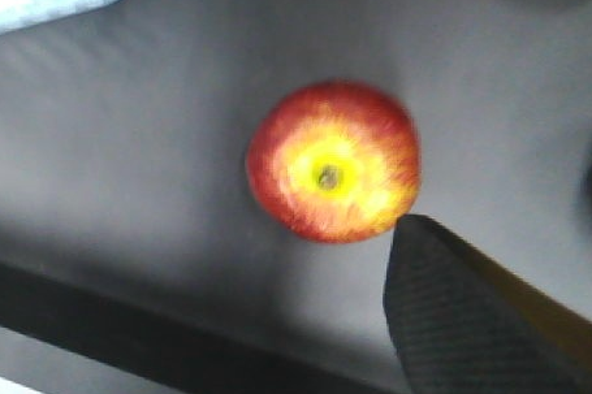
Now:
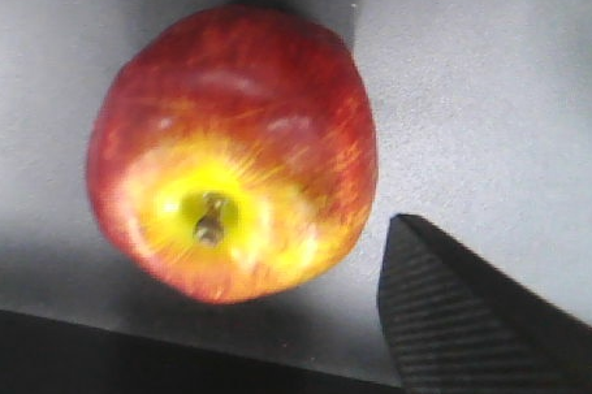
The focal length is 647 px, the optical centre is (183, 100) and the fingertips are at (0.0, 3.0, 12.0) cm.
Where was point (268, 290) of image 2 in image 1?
[355, 227]
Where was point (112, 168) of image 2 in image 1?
[275, 140]
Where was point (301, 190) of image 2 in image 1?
[382, 161]
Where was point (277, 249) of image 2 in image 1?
[365, 194]
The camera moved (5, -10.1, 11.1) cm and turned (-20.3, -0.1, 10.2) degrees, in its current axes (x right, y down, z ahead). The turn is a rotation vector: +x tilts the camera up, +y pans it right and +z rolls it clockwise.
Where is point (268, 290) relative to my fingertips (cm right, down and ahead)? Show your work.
Same point in image 1: (355, 227)
Lens distortion: small
Corrected for the turn = (355, 227) rotated by (20.3, 0.1, -10.2) degrees = (356, -36)
Shift in y = -36 - 290 = -326 px
Pixels from centre = -36 - 100 = -136 px
Depth = (focal length · move down - pixels from centre · move ahead) / shift = (647 · (-10.1) - (-136) · 11.1) / (-326) = (-6534.7 - (-1509.6)) / (-326) = -5025.1 / (-326) = 15.4 cm
Right of the camera = (x - centre x) · depth / focal length = (268 - 183) · 15.4 / 647 = 2.0 cm
Down from the camera = (y - centre y) · depth / focal length = (290 - 100) · 15.4 / 647 = 4.5 cm
From the fingertips = (right, down, depth) - fingertips = (2.0, 4.5, 15.4) - (0.0, 3.0, 12.0) = (2.0, 1.5, 3.4) cm
Would the fingertips close on that exact spot? no
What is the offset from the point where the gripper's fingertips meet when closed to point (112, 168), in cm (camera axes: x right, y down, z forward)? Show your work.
Same point in image 1: (275, 140)
Lens distortion: small
Corrected for the turn = (275, 140) rotated by (20.3, 0.1, -10.2) degrees = (265, -112)
Shift in y = -112 - 168 = -280 px
Pixels from centre = -112 - 100 = -212 px
Depth = (focal length · move down - pixels from centre · move ahead) / shift = (647 · (-10.1) - (-212) · 11.1) / (-280) = (-6534.7 - (-2353.2)) / (-280) = -4181.5 / (-280) = 14.9 cm
Right of the camera = (x - centre x) · depth / focal length = (112 - 183) · 14.9 / 647 = -1.6 cm
Down from the camera = (y - centre y) · depth / focal length = (168 - 100) · 14.9 / 647 = 1.6 cm
From the fingertips = (right, down, depth) - fingertips = (-1.6, 1.6, 14.9) - (0.0, 3.0, 12.0) = (-1.6, -1.4, 2.9) cm
Would the fingertips close on that exact spot? no
